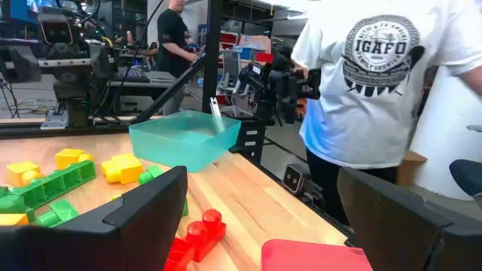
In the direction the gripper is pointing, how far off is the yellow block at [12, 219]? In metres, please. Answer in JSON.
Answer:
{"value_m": 0.134}
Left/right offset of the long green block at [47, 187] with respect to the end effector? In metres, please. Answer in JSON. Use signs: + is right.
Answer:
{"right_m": -0.297}
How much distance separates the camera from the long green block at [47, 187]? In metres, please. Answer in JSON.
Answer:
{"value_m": 0.354}
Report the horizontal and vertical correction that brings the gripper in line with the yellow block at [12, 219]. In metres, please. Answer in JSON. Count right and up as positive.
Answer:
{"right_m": -0.277, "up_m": -0.129}
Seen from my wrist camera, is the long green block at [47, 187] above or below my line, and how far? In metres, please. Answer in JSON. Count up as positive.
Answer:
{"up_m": -0.134}
